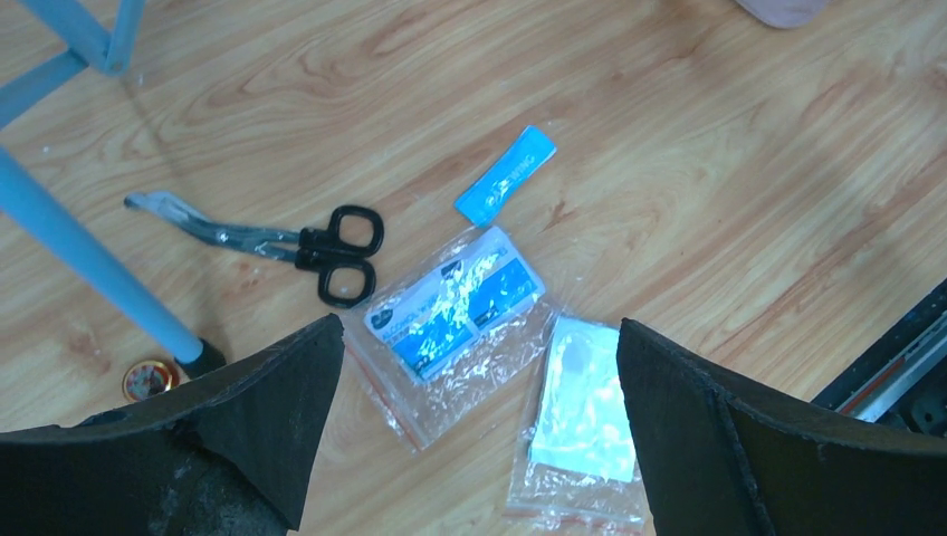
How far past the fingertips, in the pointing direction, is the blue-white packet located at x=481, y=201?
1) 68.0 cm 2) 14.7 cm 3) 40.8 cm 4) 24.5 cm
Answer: 2
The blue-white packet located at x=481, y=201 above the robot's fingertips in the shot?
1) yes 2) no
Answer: 1
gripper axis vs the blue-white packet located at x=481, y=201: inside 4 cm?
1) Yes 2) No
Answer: 2
